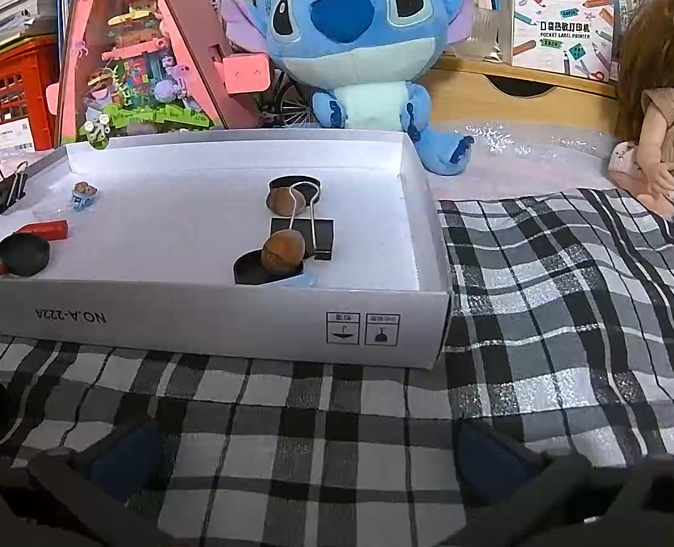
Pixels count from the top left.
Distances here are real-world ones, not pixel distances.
**Point (542,395) to point (260,270), how far?**
13.9 cm or so.

**What is the true 3D distance from point (391,272) to point (310,167)?**
That's roughly 15.5 cm.

**Find out if point (542,395) is farther than 8 cm from the camera
Answer yes or no.**
yes

